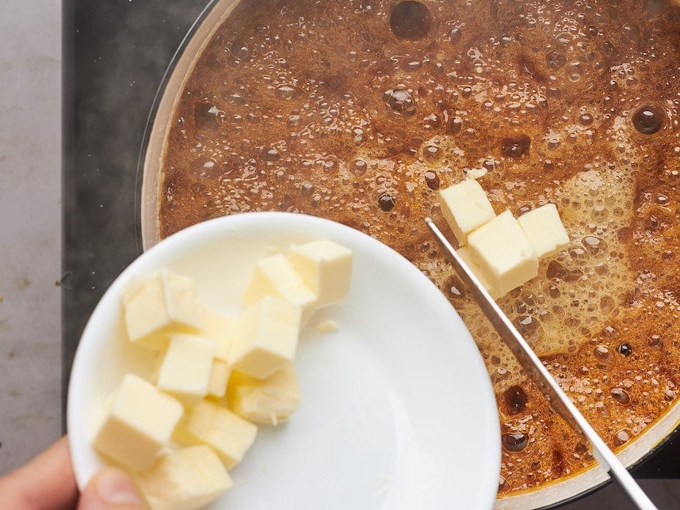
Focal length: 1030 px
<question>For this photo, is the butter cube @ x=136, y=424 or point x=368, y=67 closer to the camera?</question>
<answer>the butter cube @ x=136, y=424</answer>
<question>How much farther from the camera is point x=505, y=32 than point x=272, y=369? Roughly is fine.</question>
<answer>0.05 metres</answer>
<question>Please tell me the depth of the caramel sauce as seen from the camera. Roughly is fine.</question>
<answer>0.37 metres</answer>
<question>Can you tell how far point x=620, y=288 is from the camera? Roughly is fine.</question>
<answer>0.37 metres</answer>
